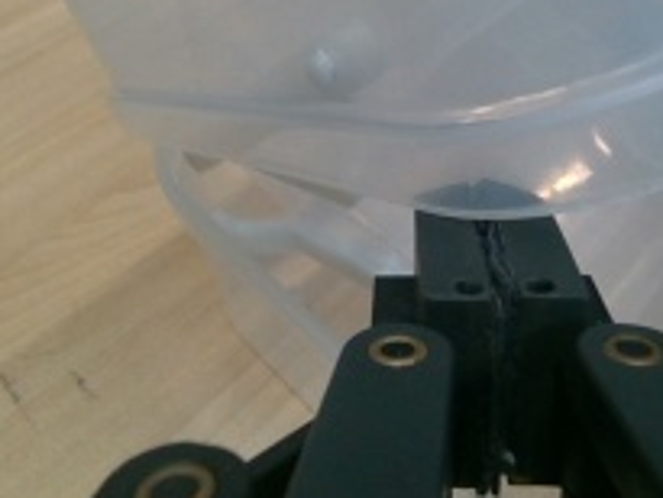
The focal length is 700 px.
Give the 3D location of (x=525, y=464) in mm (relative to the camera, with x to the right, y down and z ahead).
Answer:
(23, 25, 83)

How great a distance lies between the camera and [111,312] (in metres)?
0.298

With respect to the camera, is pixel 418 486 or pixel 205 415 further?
pixel 205 415

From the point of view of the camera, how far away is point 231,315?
29.3 cm

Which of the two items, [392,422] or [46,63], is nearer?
[392,422]

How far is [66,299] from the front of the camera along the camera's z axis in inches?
11.83

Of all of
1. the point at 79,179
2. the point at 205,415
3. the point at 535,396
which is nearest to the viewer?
the point at 535,396

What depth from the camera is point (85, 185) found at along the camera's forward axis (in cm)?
32.7

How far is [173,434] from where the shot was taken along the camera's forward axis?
0.275 meters

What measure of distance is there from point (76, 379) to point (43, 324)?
2.8 centimetres

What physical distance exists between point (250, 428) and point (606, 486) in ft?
0.714

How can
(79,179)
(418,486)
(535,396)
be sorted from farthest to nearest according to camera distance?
(79,179)
(535,396)
(418,486)

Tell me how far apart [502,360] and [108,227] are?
26.2cm

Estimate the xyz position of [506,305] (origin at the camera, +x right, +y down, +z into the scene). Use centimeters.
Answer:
(2.1, 0.7, 8.4)

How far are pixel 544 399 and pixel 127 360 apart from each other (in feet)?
0.765

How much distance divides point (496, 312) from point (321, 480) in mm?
34

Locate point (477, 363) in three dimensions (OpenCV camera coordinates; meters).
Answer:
(0.017, 0.013, 0.082)

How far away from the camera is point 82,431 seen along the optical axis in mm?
275

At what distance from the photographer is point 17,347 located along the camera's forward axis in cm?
29.1

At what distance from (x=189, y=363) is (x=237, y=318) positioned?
0.025 meters

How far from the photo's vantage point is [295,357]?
269mm

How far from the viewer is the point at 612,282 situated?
1.026 feet

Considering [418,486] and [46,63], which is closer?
[418,486]
